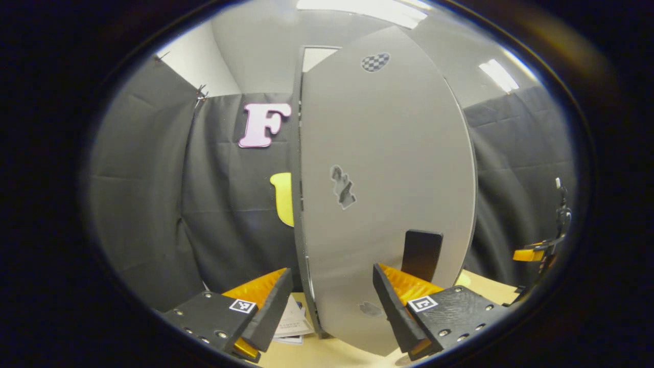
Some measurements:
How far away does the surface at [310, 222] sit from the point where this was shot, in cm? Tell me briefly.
About 27.8 centimeters from the camera.
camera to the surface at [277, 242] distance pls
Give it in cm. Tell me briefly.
Depth: 75.7 centimeters.
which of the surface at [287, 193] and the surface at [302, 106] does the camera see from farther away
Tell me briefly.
The surface at [287, 193] is the farther one.
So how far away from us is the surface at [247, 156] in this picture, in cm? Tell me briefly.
I'd say 77.6 centimeters.
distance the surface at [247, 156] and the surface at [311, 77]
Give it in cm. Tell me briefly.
~64.8 centimeters
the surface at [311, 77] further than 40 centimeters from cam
no
